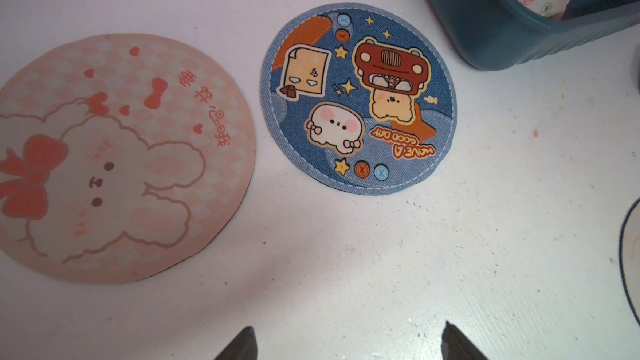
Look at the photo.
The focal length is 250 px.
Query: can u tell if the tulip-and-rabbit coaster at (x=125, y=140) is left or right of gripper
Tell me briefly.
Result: Easy: left.
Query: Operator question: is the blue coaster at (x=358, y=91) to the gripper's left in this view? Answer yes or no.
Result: No.
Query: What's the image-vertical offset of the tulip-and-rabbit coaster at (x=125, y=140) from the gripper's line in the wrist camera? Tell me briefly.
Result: 0.045m up in the tool frame.
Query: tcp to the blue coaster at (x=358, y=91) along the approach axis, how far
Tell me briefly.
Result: The blue coaster at (x=358, y=91): 0.181m.
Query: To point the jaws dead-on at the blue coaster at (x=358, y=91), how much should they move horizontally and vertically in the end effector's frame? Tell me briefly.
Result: You'd move 0.012m right and 0.071m up.
